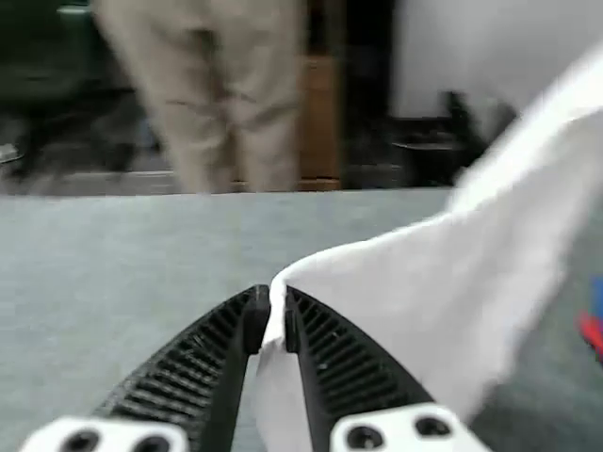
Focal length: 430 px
Q: By how much does the camera's distance to pixel x=440, y=154 exceed its distance to pixel x=154, y=213 (centimeters)? Just the number.
A: 96.9
Q: By how much does the camera's distance to pixel x=421, y=175 exceed its distance to pixel x=236, y=251 (centimeters)? Just the number.
A: 100.7
Q: By how much does the camera's distance to pixel x=382, y=164 exceed its distance to pixel x=228, y=18 (centimeters)? Just the number.
A: 97.2
Q: Say whether pixel x=276, y=22 is located less than 52 centimetres from the camera that shot this. Reply YES or NO.
A: NO
